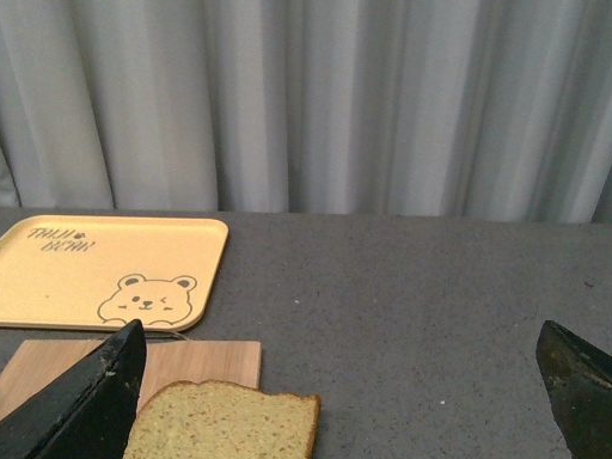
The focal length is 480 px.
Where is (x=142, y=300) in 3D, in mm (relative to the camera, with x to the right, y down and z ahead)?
(-187, 81, 541)

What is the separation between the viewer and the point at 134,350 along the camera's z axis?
93 mm

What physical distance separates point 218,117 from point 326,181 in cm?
18.6

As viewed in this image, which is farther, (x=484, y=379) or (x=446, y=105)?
(x=446, y=105)

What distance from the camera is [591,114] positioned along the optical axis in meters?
0.659

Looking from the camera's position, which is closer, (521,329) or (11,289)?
(521,329)

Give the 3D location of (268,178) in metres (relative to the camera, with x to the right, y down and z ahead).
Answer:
(-0.056, -0.075, 0.706)

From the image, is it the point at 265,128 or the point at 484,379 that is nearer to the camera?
the point at 484,379

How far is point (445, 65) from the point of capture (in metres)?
0.630

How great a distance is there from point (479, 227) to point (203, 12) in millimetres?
488

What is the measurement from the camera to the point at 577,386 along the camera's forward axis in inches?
3.47

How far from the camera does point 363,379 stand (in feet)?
1.477

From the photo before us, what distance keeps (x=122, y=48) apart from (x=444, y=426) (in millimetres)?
570

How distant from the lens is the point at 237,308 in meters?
0.534

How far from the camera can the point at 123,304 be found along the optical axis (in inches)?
21.11

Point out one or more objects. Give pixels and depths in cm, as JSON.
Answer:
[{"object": "slice", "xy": [222, 446], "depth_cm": 36.5}]

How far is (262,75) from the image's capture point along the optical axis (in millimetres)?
631

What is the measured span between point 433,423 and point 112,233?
1.620 feet
